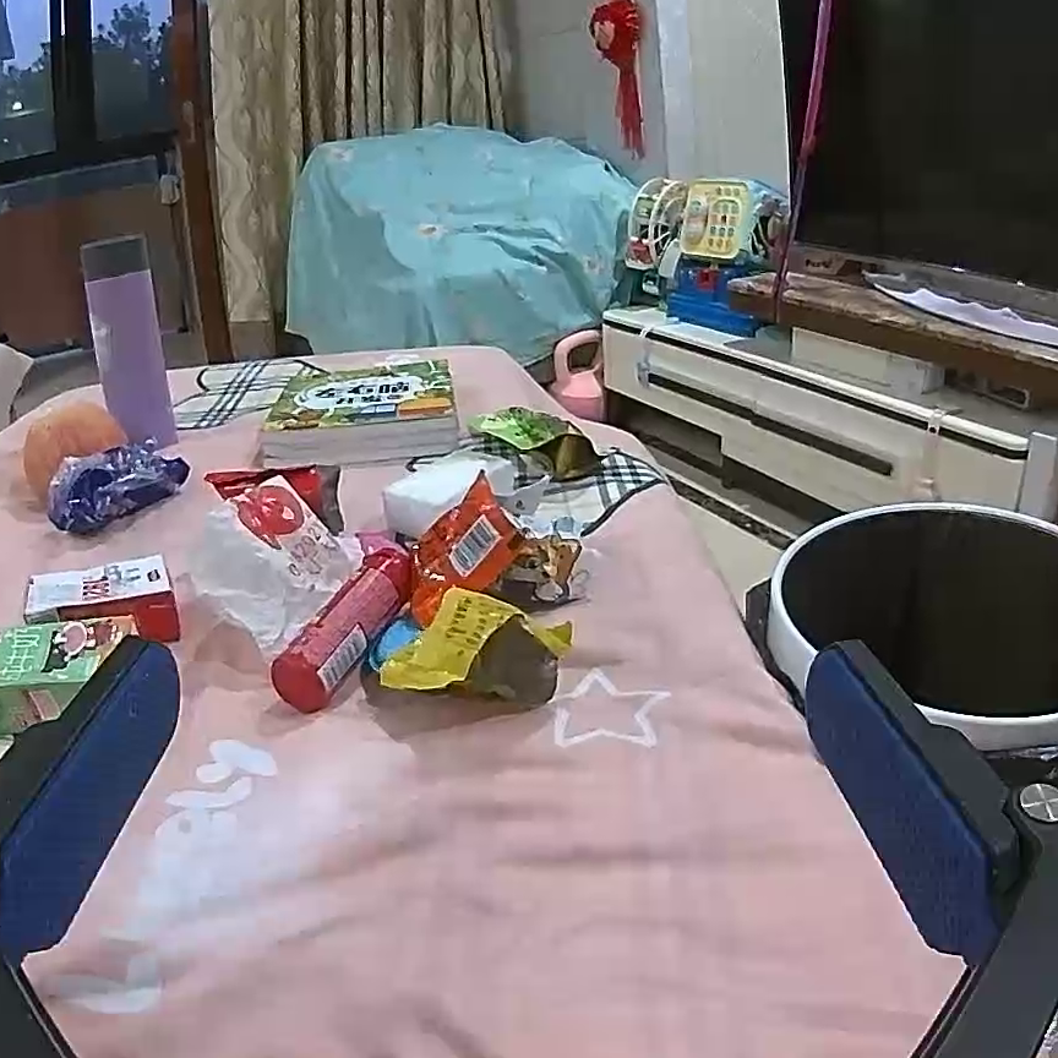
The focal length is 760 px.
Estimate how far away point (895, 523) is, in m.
0.385
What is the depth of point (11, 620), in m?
0.375
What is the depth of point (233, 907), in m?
0.204
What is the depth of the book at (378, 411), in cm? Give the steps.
Real size ≈ 15.7 cm
Opposite edges: (263, 425), (455, 403)
Apparent size = sqrt((455 - 263)^2 + (425 - 403)^2) = 193 px
Distance = focal length * real size / apparent size = 760 * 15.7 / 193 = 61.8 cm
